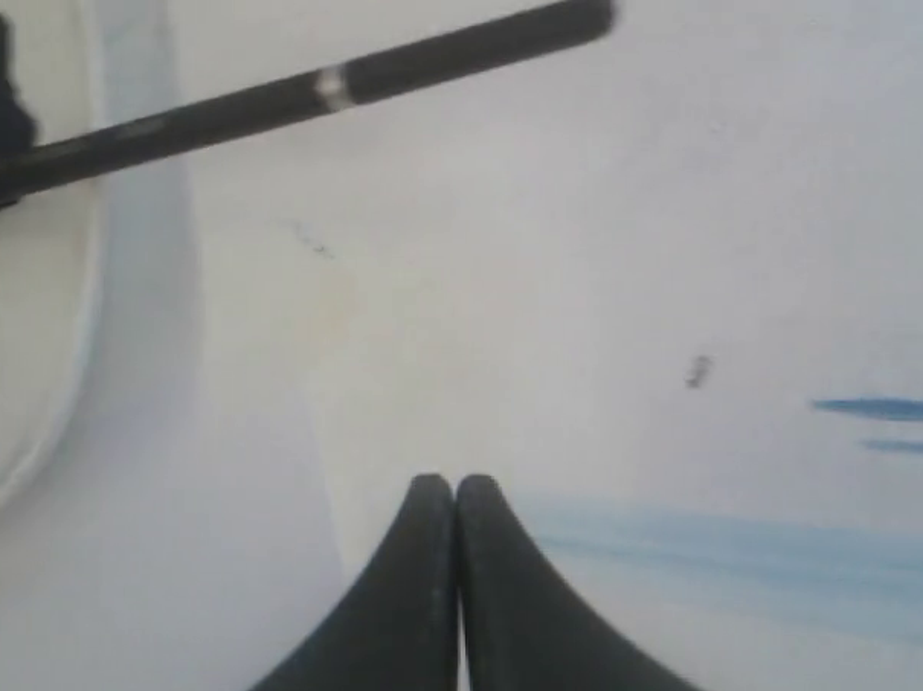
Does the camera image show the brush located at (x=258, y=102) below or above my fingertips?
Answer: Above.
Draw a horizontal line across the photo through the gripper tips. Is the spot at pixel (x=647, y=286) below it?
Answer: No.
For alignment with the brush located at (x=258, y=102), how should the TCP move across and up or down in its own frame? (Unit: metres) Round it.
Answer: Left: 0.04 metres / up: 0.06 metres.
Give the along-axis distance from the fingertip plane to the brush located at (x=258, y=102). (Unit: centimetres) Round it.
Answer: 7 centimetres.
